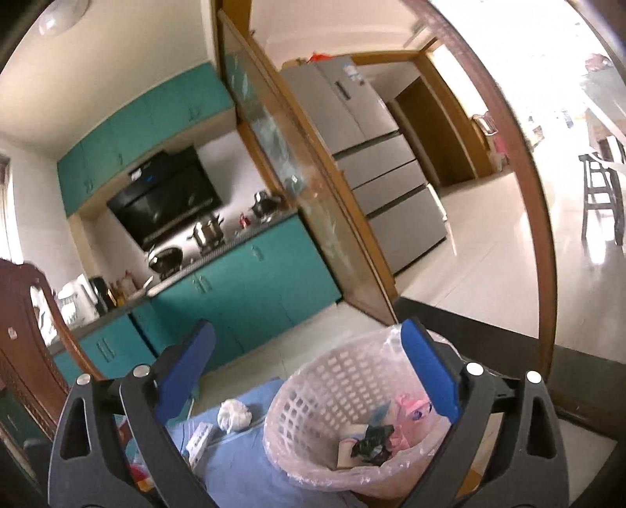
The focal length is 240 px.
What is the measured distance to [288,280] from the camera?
1694 millimetres

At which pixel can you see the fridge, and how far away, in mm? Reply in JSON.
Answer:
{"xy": [376, 164], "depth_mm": 1641}

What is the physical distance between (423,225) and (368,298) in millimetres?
868

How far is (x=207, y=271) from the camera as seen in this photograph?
5.103ft

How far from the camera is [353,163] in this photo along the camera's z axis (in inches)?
63.09

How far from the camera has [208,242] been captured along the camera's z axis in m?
1.75

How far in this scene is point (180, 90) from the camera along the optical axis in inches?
59.07

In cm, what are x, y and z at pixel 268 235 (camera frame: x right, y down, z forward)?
(-28.5, -12.6, 165.2)

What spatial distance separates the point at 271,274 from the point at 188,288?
606 millimetres

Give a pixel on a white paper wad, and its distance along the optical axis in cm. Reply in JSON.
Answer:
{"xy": [234, 416], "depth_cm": 34.4}

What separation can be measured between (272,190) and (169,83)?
4.790ft

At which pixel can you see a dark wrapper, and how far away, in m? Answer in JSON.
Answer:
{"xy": [372, 440], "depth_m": 0.292}

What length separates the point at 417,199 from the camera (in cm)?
173.2

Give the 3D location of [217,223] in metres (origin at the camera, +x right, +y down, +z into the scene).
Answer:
(-0.730, -0.236, 1.799)

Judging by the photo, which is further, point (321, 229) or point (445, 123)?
point (445, 123)

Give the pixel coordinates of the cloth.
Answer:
[243, 469]

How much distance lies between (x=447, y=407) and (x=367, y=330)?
1318 millimetres

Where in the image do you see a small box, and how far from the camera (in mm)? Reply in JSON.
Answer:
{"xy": [200, 442], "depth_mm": 310}

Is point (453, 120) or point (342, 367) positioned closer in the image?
point (342, 367)

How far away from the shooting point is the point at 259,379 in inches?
50.77

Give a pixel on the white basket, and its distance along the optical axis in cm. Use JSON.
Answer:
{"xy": [313, 395], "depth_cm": 36.6}

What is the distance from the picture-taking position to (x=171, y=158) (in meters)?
1.64

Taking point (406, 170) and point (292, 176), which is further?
point (406, 170)
